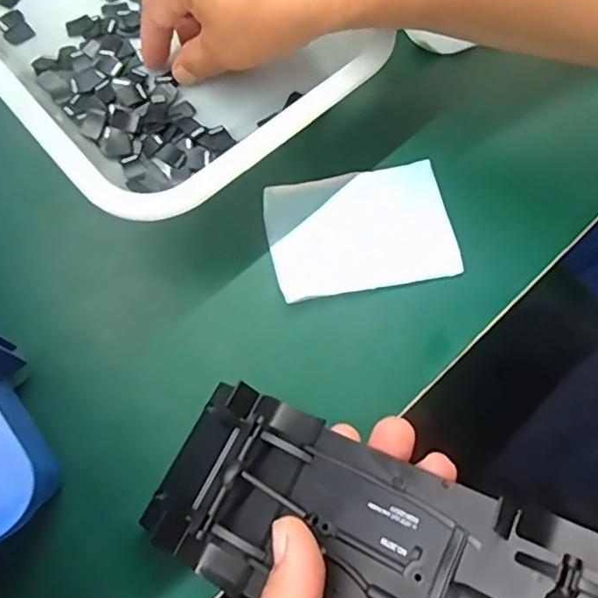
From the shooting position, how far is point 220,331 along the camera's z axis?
313 mm

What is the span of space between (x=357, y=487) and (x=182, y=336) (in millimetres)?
123

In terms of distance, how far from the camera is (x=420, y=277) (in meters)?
0.325

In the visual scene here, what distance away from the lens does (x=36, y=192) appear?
34.3 cm

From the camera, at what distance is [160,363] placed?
30.9cm

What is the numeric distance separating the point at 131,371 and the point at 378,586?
0.514 feet

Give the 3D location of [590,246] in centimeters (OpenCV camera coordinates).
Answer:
(49.5, -9.1, 100.1)

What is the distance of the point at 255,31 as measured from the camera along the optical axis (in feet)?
0.916

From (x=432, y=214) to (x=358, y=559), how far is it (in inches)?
7.39

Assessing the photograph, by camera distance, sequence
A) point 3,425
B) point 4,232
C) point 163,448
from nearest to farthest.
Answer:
1. point 3,425
2. point 163,448
3. point 4,232

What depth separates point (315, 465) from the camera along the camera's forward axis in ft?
0.826

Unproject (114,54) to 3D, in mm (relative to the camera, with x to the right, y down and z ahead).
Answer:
(-111, -147, 352)

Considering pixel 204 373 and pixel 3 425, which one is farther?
pixel 204 373

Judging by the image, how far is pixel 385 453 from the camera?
0.242 meters

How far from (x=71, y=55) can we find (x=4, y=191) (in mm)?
91

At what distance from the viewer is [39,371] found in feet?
1.013

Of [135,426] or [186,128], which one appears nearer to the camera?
[135,426]

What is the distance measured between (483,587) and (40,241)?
10.66 inches

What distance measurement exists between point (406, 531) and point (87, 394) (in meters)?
0.168

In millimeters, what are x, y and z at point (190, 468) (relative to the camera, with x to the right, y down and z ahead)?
(-50, 77, 288)

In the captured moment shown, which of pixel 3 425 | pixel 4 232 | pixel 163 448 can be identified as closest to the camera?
pixel 3 425

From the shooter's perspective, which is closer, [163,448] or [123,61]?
[163,448]

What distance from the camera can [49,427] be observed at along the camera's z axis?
0.300 m
